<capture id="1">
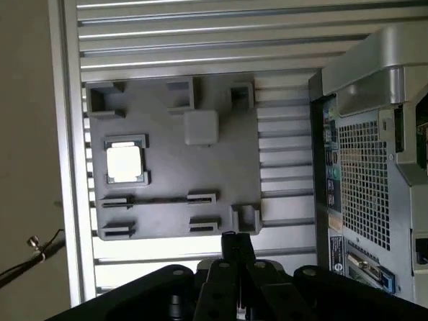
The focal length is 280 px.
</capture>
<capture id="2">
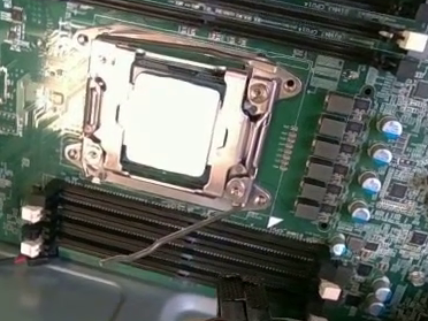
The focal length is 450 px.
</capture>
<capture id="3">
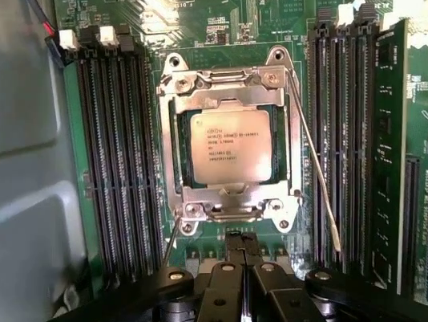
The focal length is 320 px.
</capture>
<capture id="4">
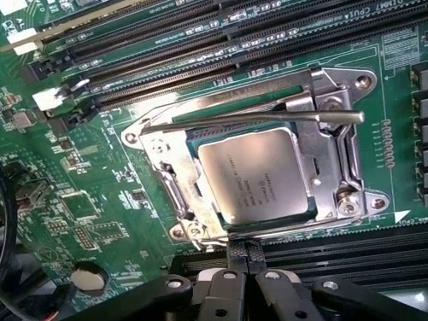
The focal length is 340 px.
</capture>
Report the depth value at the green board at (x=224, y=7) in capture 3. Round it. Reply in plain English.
The green board at (x=224, y=7) in capture 3 has a depth from the camera of 0.16 metres.
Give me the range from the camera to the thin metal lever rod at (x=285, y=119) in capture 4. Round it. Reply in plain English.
In camera coordinates, the thin metal lever rod at (x=285, y=119) in capture 4 has a depth of 0.12 metres.
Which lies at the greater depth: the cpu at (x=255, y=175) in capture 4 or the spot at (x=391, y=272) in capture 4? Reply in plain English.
Of the cpu at (x=255, y=175) in capture 4 and the spot at (x=391, y=272) in capture 4, the more remote from the camera is the spot at (x=391, y=272) in capture 4.
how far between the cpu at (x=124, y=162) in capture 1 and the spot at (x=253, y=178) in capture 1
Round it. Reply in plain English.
The distance of the cpu at (x=124, y=162) in capture 1 from the spot at (x=253, y=178) in capture 1 is about 0.16 metres.
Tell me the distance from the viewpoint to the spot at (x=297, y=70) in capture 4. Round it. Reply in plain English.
The camera is separated from the spot at (x=297, y=70) in capture 4 by 0.12 metres.
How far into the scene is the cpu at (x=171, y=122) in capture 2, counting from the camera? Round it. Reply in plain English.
The camera's distance to the cpu at (x=171, y=122) in capture 2 comes out to 0.20 metres.
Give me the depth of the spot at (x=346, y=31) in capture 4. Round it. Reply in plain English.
The spot at (x=346, y=31) in capture 4 is at a depth of 0.11 metres.
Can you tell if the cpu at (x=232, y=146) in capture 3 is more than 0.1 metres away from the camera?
Yes.
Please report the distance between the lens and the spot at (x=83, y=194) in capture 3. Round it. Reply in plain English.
The spot at (x=83, y=194) in capture 3 is at a depth of 0.19 metres.
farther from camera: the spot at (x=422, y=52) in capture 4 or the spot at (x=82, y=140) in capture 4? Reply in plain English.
Between the spot at (x=422, y=52) in capture 4 and the spot at (x=82, y=140) in capture 4, the greater distance from the camera belongs to the spot at (x=82, y=140) in capture 4.
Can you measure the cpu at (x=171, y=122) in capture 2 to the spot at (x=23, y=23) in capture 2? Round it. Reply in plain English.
The direct distance between the cpu at (x=171, y=122) in capture 2 and the spot at (x=23, y=23) in capture 2 works out to 0.08 metres.
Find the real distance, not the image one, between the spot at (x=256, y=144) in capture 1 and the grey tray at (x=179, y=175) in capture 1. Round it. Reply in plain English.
The distance separating the spot at (x=256, y=144) in capture 1 and the grey tray at (x=179, y=175) in capture 1 is roughly 0.11 metres.
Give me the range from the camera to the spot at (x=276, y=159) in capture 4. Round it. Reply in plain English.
The camera's distance to the spot at (x=276, y=159) in capture 4 comes out to 0.13 metres.
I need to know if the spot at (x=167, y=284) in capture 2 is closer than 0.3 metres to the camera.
Yes.
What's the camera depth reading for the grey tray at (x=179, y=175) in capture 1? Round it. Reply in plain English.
The grey tray at (x=179, y=175) in capture 1 lies at roughly 0.36 metres from the camera.
